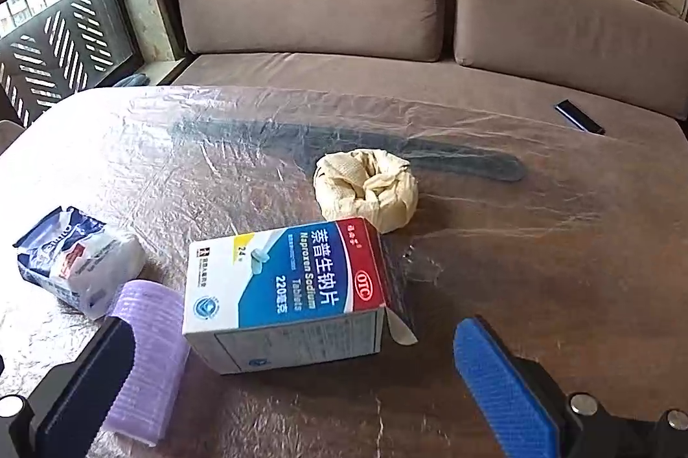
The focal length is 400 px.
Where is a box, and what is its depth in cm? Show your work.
Pixel: (284, 291)
Edge pixels: (184, 313), (387, 282)
Apparent size = sqrt((387 - 184)^2 + (313 - 282)^2) = 205 px
Actual size ≈ 7.8 cm
Distance from the camera = focal length * actual size / apparent size = 400 * 7.8 / 205 = 15.2 cm
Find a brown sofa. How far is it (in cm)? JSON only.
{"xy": [447, 38], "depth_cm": 118.8}
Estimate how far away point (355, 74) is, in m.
1.174
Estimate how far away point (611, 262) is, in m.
0.179
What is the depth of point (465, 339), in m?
0.103
